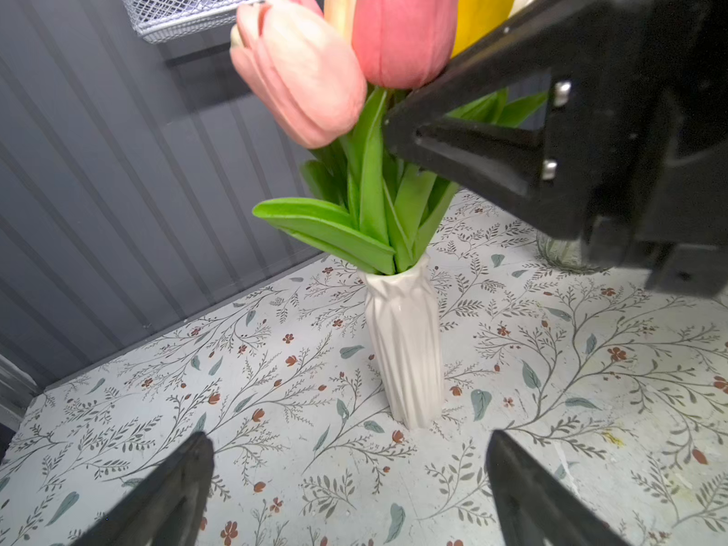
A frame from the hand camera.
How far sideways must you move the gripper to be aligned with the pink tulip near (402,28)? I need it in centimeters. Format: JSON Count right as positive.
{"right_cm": 1.8}
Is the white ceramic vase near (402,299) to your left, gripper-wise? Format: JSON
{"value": false}
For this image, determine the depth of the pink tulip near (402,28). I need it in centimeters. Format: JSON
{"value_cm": 9.7}
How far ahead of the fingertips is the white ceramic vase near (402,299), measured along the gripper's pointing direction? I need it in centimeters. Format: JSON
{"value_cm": 12.5}
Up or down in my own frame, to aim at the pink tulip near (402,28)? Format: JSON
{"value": "up"}
